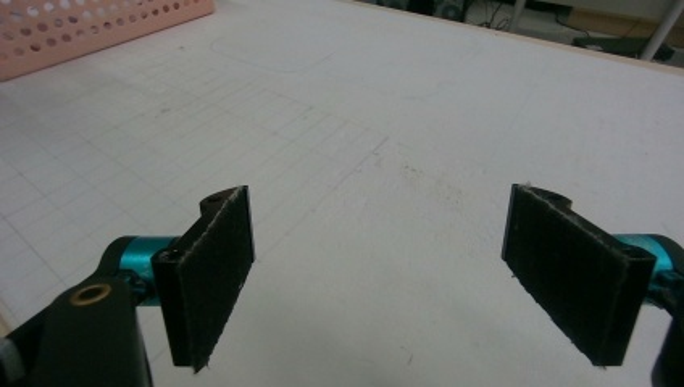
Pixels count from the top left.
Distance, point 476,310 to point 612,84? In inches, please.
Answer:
12.0
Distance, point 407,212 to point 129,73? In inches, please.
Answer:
13.1
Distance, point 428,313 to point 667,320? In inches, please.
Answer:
4.5
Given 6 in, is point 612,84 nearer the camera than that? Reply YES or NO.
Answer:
NO
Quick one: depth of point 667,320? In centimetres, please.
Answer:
17.0
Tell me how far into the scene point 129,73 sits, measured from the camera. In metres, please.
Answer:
0.367
